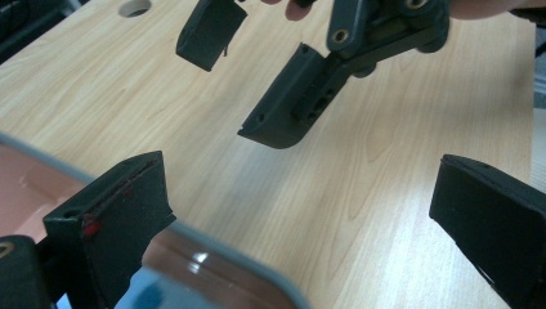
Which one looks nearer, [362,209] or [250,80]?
[362,209]

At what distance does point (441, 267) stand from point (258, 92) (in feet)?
0.76

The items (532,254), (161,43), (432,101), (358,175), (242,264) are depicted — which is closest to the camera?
(532,254)

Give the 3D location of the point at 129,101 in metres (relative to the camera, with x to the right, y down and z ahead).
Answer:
(-0.162, -0.061, 0.315)

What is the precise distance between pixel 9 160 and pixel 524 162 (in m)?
0.42

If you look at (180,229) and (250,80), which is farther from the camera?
(250,80)

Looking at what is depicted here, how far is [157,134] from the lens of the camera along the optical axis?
0.937 ft

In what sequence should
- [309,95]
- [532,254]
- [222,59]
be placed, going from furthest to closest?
1. [222,59]
2. [309,95]
3. [532,254]

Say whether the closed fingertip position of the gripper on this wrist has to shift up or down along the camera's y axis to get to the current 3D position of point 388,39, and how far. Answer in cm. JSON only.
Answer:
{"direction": "up", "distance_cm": 4.4}

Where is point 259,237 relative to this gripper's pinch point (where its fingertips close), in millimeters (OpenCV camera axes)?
(-20, 59, 110)

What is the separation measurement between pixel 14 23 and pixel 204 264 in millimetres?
1998

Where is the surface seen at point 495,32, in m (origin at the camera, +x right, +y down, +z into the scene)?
(0.267, -0.147, 0.333)

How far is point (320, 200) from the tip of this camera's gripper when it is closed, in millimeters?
130

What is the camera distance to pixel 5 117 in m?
0.32

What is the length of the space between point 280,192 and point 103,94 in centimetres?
24.1

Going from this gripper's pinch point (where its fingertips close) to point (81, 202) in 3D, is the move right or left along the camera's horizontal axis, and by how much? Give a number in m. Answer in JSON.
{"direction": "left", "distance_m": 0.052}

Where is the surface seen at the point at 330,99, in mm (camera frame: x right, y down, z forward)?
(21, -20, 104)

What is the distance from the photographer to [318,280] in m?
0.20

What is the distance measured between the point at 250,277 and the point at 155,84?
0.24m

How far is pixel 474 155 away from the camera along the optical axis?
25.0 cm

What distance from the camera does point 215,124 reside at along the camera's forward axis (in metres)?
0.29

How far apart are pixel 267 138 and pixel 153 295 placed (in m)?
0.17

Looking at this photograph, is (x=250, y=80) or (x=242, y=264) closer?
(x=242, y=264)

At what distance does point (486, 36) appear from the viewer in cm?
33.0

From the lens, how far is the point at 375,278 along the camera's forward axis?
0.20 metres

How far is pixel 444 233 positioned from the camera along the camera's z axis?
0.706ft

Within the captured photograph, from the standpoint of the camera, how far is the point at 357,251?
0.698 feet
